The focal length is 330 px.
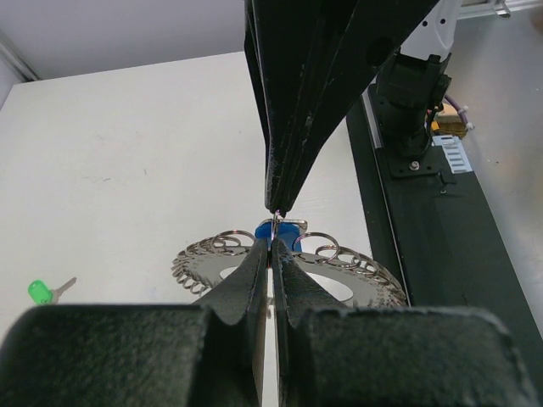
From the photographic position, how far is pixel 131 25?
683 mm

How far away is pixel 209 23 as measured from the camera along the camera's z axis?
2.251 ft

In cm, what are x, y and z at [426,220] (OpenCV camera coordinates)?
(20.9, 1.6, 45.3)

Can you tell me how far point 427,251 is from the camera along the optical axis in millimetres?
433

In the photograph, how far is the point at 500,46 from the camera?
0.593 meters

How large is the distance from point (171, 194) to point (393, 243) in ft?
1.124

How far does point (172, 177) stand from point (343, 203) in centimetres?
27.9

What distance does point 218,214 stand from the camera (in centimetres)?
50.4

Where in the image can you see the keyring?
(366, 272)

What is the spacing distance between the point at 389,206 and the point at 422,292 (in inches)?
5.00

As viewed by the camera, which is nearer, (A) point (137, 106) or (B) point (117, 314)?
(B) point (117, 314)

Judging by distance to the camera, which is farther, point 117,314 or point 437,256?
point 437,256

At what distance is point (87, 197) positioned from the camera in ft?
1.806

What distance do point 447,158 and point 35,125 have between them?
0.757 metres

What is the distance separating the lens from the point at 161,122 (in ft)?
2.015

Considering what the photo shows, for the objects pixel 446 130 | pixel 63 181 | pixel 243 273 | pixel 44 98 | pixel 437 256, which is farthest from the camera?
pixel 44 98

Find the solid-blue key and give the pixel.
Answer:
(287, 231)

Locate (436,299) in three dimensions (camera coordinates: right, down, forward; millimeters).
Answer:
(199, 111, 403)

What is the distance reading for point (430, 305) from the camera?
40.1cm

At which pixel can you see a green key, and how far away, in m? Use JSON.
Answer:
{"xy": [38, 292], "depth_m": 0.470}
